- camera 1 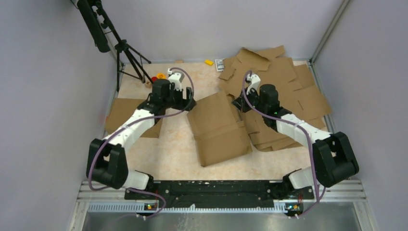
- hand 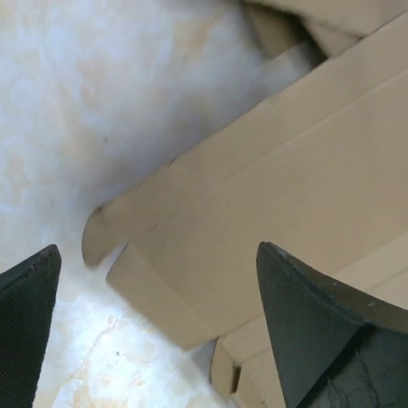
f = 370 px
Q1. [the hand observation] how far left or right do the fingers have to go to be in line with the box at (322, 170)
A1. right: 9.1 centimeters

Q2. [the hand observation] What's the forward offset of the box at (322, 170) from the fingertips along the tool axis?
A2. 6.8 centimeters

